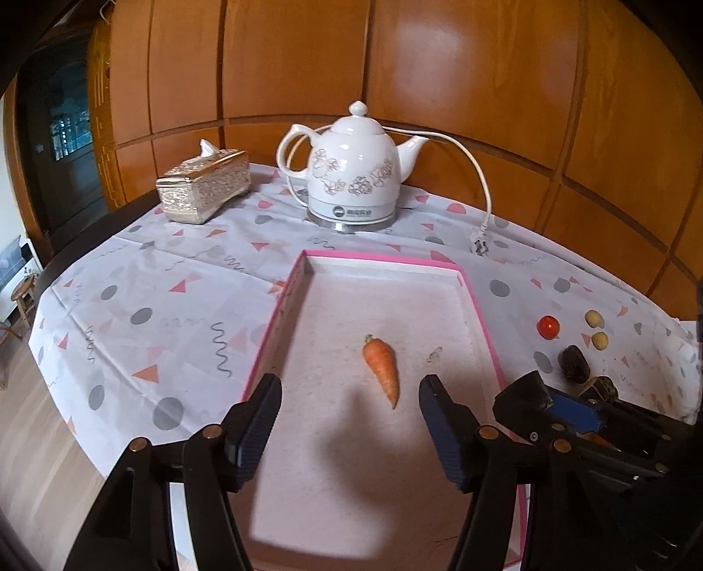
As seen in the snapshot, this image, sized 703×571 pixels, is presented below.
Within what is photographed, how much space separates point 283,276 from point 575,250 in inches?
21.97

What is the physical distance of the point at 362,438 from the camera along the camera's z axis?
0.176 m

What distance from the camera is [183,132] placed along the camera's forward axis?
558mm

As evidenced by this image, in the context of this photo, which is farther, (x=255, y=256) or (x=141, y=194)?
(x=141, y=194)

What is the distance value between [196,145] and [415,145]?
2.009 ft

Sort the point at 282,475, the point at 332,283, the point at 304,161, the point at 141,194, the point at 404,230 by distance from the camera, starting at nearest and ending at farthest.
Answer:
the point at 282,475 → the point at 332,283 → the point at 404,230 → the point at 304,161 → the point at 141,194

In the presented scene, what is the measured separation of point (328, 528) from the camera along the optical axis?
12.7cm

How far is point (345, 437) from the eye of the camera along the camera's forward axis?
0.176 m

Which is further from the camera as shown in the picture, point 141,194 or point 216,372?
point 141,194

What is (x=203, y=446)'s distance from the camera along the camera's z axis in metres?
0.066

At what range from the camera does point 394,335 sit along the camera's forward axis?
0.818 ft

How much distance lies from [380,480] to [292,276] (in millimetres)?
201

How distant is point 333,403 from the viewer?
0.195 m

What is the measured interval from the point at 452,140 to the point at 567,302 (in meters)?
0.318

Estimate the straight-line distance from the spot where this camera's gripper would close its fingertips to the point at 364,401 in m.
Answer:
0.079

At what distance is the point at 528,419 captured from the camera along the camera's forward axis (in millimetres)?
106

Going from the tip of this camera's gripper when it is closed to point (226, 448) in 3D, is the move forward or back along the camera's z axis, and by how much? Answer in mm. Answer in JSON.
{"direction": "back", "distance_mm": 61}

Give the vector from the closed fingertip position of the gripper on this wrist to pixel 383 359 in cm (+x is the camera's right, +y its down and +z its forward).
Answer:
(2.7, 0.7, 7.8)

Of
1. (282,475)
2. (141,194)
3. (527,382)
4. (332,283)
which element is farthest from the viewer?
(141,194)

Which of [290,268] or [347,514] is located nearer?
[347,514]

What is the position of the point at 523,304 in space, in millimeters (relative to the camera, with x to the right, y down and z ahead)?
(227, -3, 300)

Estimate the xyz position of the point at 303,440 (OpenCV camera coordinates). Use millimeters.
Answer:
(-32, 95, 172)

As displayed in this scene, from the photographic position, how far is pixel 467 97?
0.328 metres

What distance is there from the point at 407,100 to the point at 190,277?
0.460 metres

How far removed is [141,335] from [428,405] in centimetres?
28.6

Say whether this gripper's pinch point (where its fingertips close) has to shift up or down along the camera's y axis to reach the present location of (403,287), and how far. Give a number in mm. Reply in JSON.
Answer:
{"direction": "up", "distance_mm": 55}

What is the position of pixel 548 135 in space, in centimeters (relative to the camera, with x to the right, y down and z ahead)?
(35.0, -30.0, 30.4)
